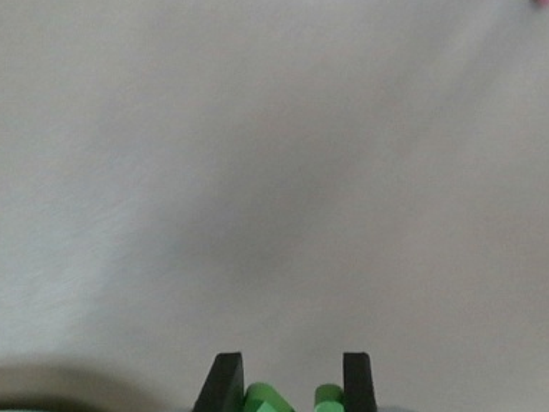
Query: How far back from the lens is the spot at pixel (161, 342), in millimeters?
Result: 308 mm.
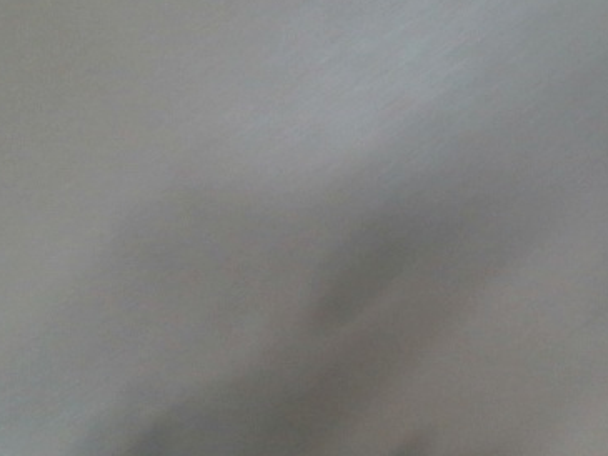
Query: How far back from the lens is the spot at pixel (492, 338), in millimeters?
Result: 205 mm.
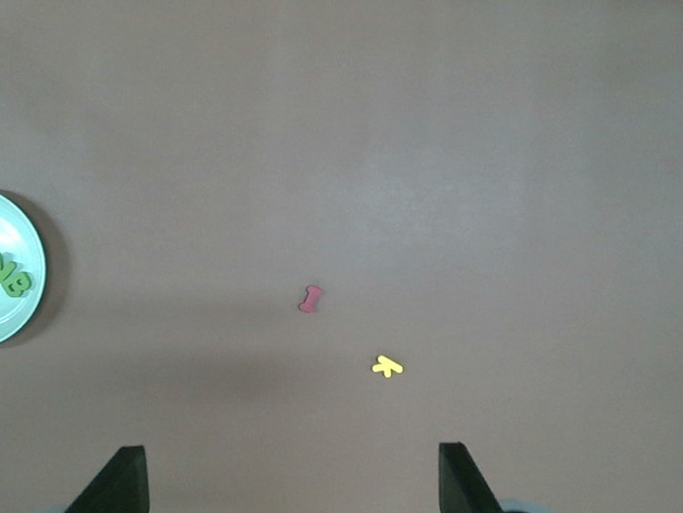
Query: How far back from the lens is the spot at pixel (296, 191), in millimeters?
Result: 606 mm.
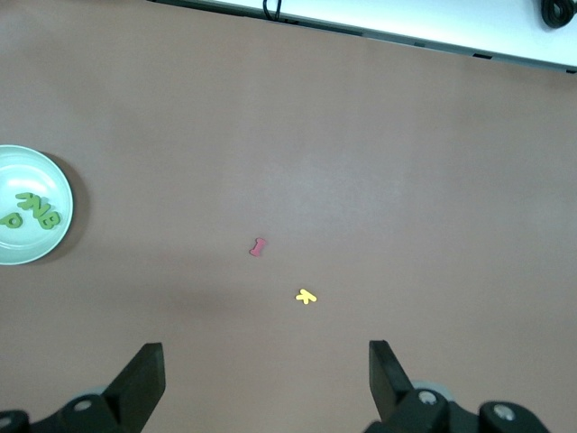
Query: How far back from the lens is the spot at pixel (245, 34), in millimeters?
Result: 631 mm.
